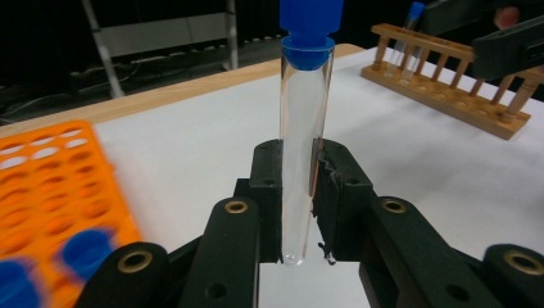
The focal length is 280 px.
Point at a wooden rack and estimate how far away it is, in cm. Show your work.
Pixel: (495, 118)
Opposite edges: (439, 109), (461, 45)
Span in pixels = √((461 - 439)² + (109 - 45)²) = 68 px
Real span ≈ 9.0 cm
Depth = focal length × real span / span in pixels = 280 × 9.0 / 68 = 37.1 cm
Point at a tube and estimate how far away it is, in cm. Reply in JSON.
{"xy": [307, 62], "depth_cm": 6.4}
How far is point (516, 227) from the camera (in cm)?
25.5
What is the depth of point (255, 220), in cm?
6.7
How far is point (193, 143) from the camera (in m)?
0.331
